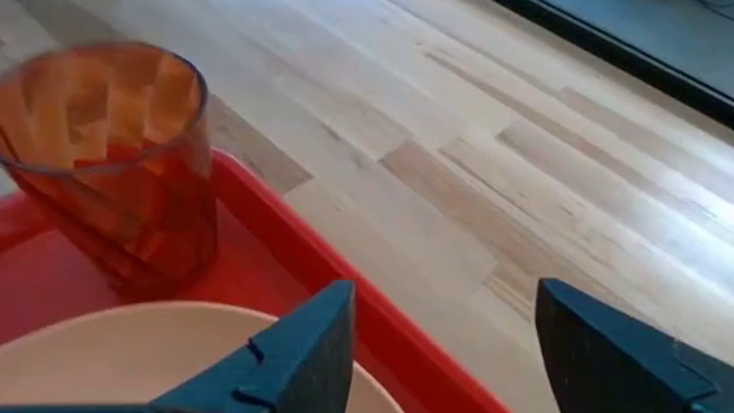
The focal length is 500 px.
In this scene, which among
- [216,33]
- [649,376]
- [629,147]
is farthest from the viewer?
[216,33]

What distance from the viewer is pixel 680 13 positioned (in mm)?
2490

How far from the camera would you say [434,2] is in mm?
541

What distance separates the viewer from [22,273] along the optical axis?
0.297m

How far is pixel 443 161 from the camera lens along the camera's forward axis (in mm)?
385

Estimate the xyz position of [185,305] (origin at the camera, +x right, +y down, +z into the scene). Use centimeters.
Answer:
(-8.8, 4.8, 25.0)

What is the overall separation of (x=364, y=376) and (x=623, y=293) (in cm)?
19.1

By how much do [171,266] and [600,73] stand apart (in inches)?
16.61

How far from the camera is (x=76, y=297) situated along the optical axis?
0.951 ft

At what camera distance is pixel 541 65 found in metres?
0.479

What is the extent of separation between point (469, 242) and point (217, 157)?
6.93 inches

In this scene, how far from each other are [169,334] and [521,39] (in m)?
0.428

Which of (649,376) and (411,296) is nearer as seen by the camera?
(649,376)

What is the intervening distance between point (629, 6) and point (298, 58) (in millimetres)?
2610

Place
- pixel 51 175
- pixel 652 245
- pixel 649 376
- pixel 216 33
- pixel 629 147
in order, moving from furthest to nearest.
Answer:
pixel 216 33, pixel 629 147, pixel 652 245, pixel 51 175, pixel 649 376

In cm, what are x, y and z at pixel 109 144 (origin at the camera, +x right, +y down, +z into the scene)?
(-13.4, -3.2, 27.3)

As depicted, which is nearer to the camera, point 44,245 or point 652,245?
point 44,245

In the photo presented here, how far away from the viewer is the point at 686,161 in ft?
1.332

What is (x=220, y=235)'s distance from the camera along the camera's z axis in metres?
0.326

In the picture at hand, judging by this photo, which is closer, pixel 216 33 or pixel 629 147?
pixel 629 147

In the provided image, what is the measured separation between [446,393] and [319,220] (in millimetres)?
141

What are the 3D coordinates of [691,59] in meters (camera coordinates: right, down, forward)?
(1.478, -0.672, 2.193)

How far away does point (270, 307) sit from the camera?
0.295 m
